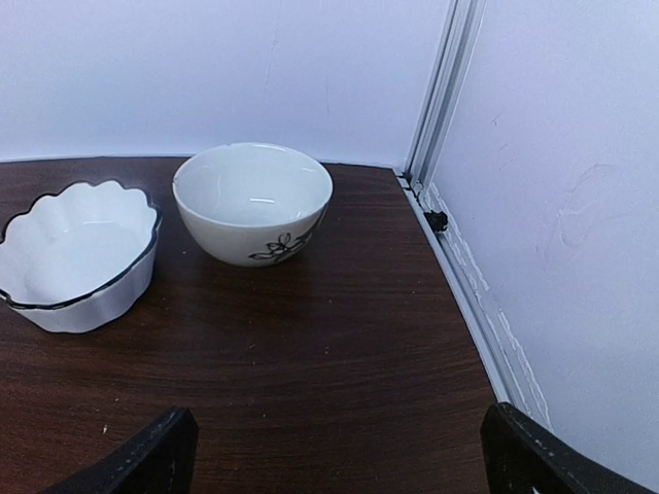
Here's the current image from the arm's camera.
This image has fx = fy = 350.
distance camera to the spot at (449,89)	38.9 cm
the spot at (163,273) range from camera	24.6 cm
viewer distance to the spot at (179,111)	37.5 cm
the spot at (451,343) distance from lens	24.3 cm
